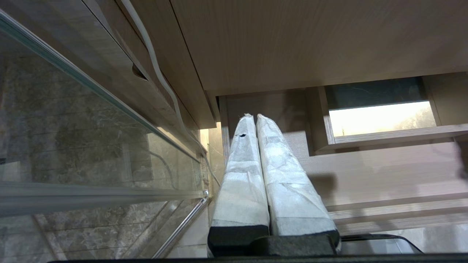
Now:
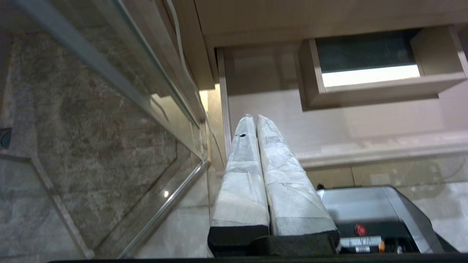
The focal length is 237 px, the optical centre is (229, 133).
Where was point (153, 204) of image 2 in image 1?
[152, 243]
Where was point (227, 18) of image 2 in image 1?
[232, 78]
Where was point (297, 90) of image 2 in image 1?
[303, 133]
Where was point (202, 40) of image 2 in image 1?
[205, 95]
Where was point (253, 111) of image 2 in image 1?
hidden
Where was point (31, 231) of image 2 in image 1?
out of view
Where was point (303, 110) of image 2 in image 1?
[310, 154]
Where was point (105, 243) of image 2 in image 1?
out of view
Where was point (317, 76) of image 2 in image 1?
[329, 124]
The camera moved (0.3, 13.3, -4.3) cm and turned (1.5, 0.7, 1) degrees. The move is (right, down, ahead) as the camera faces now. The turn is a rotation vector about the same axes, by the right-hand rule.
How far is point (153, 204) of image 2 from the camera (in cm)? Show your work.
Same point in image 1: (152, 243)
Lens distortion: small
Without the rotation = (152, 243) rotated by (-1.5, -0.7, -1) degrees = (150, 252)
Disparity in y = 252 - 204 = 48 px
Pixels from centre = 252 - 133 = 119 px
Depth = (focal length × move down - pixels from centre × move ahead) / disparity = (237 × 13.3 - 119 × (-4.3)) / 48 = (3152.1 - (-511.7)) / 48 = 3663.8 / 48 = 76.3 cm
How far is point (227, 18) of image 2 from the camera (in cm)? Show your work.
Same point in image 1: (232, 78)
Lens distortion: small
Without the rotation = (232, 78) rotated by (-1.5, -0.7, -1) degrees = (228, 84)
Disparity in y = 84 - 18 = 66 px
Pixels from centre = 84 - 133 = -49 px
Depth = (focal length × move down - pixels from centre × move ahead) / disparity = (237 × 13.3 - (-49) × (-4.3)) / 66 = (3152.1 - 210.7) / 66 = 2941.4 / 66 = 44.6 cm
